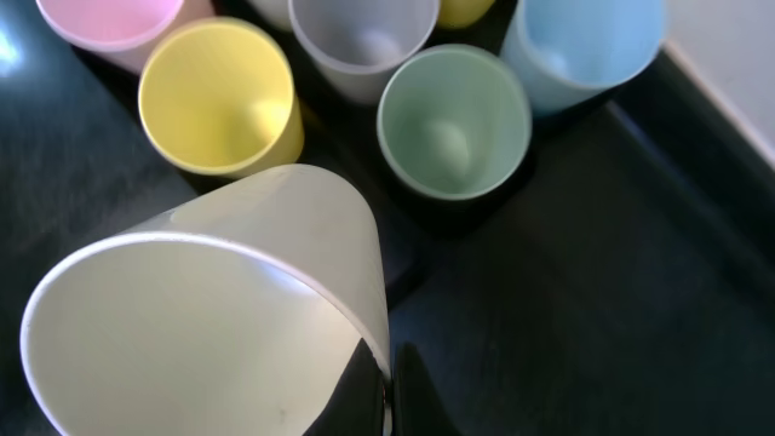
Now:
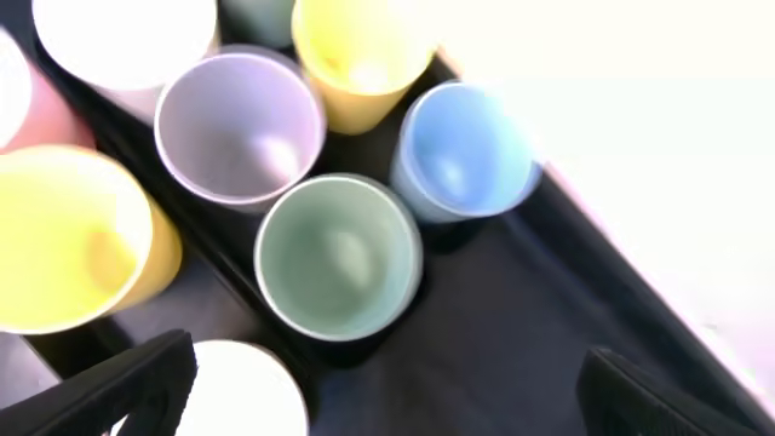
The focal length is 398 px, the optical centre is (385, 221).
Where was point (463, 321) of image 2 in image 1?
[563, 213]
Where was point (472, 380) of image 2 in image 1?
[569, 270]
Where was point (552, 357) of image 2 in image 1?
[657, 254]
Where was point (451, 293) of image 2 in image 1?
[552, 186]
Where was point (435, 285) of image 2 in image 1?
[536, 177]
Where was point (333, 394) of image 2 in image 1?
[434, 271]
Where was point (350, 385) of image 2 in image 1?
[450, 265]
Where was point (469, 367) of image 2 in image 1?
[566, 257]
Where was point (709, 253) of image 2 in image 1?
out of view
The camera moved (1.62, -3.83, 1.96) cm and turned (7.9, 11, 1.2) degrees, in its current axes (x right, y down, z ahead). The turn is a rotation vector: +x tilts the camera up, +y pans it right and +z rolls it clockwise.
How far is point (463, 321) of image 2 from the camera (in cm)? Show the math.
Match in image 1: (563, 213)
Lens distortion: small
With the camera's turn undone = (563, 213) rotated by (-7.9, -11, -1.2) degrees = (479, 264)
Parallax in y = 264 - 321 = -57 px
Pixels from centre = 264 - 221 = 43 px
Depth = (focal length × move down - pixels from centre × move ahead) / parallax = (398 × (-3.83) - 43 × 1.96) / (-57) = (-1524.34 - 84.28) / (-57) = -1608.62 / (-57) = 28.2 cm
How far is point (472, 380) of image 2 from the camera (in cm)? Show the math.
Match in image 1: (569, 270)
Lens distortion: small
With the camera's turn undone = (569, 270) rotated by (-7.9, -11, -1.2) degrees = (488, 319)
Parallax in y = 319 - 380 = -61 px
Pixels from centre = 319 - 221 = 98 px
Depth = (focal length × move down - pixels from centre × move ahead) / parallax = (398 × (-3.83) - 98 × 1.96) / (-61) = (-1524.34 - 192.08) / (-61) = -1716.42 / (-61) = 28.1 cm
